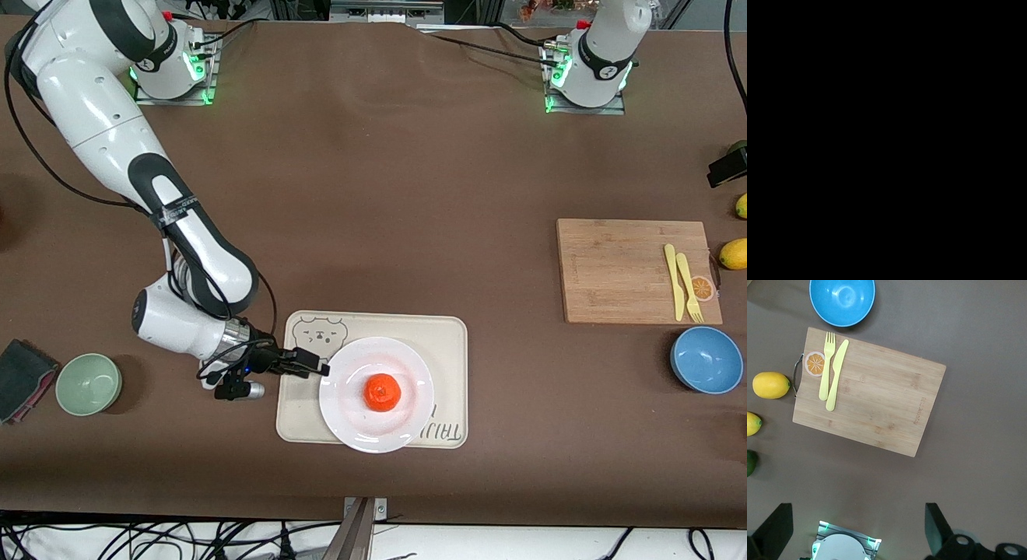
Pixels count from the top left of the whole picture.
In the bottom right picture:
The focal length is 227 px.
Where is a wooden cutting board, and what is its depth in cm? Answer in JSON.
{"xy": [878, 396], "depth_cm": 54.5}
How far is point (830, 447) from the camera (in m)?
0.606
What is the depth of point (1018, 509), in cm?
60.8
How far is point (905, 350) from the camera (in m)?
0.523
